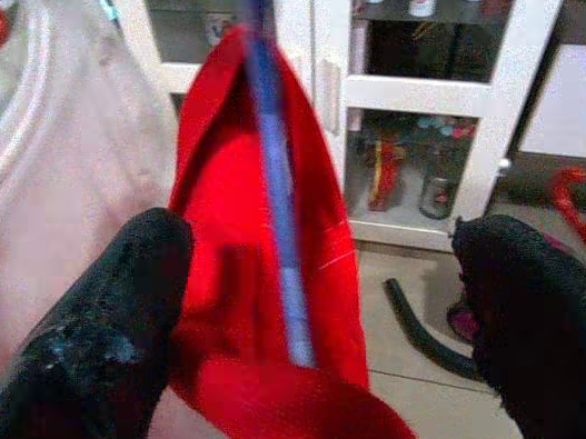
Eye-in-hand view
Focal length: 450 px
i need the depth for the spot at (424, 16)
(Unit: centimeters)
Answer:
69.7
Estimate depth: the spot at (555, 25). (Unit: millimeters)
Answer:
653
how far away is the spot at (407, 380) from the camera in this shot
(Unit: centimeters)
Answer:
84.0
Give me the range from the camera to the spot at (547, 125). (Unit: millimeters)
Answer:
781
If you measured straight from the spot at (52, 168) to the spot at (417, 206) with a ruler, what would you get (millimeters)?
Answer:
879
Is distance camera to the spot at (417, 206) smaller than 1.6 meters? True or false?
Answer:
True.
